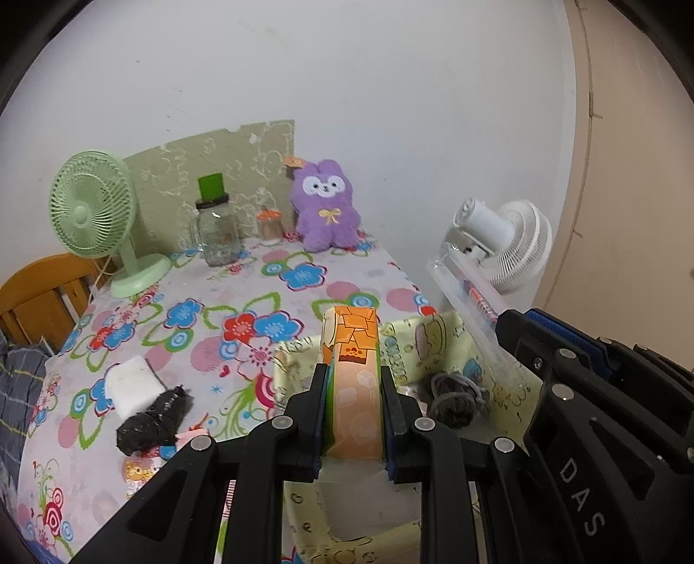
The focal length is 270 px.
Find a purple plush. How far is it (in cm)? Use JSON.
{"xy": [321, 191], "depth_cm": 52.7}
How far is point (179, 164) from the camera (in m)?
0.47
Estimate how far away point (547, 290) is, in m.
0.98
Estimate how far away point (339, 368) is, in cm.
9.7
